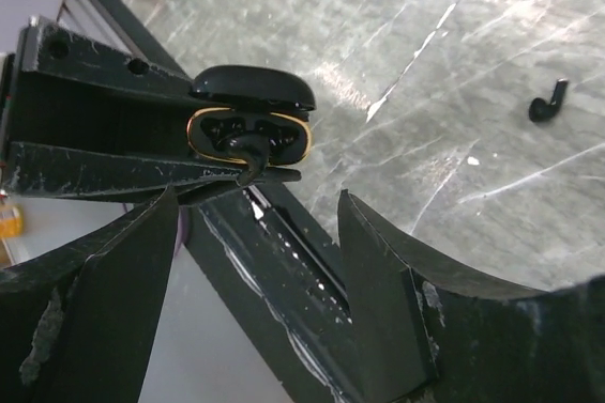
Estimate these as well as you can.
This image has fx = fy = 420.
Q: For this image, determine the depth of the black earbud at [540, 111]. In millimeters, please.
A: 269
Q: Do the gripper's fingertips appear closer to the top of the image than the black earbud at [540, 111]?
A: no
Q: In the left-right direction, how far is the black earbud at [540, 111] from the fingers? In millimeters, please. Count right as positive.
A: 178
